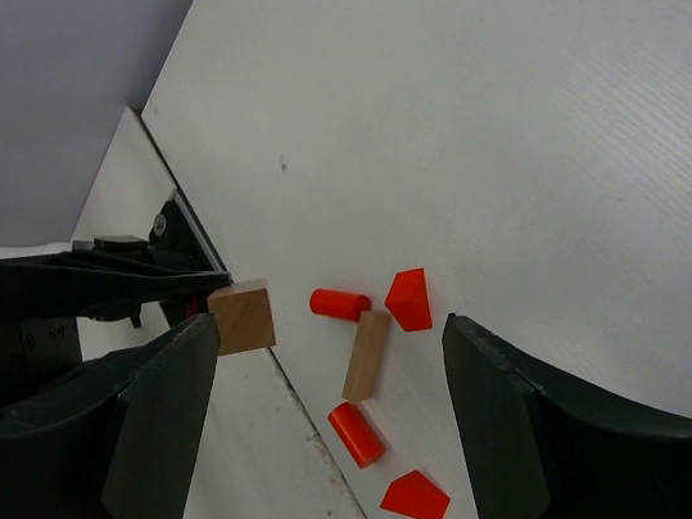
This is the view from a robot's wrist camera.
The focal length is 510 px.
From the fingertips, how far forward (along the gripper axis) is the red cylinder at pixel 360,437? Counting only the direction the gripper points, the red cylinder at pixel 360,437 is ahead of the jaw tips by 2.9 inches.
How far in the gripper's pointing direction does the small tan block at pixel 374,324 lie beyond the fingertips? Along where the gripper points, the separation between its tips and the small tan block at pixel 374,324 is 5.5 inches.
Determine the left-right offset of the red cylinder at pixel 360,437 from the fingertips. The lateral move that lines the hand up with the red cylinder at pixel 360,437 is 1.0 inches right.
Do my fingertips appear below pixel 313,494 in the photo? No.
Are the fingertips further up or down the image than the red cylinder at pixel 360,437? The fingertips are further up in the image.
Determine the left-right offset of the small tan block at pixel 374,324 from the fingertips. Compared with the fingertips, the small tan block at pixel 374,324 sits off to the side by 1.4 inches right.
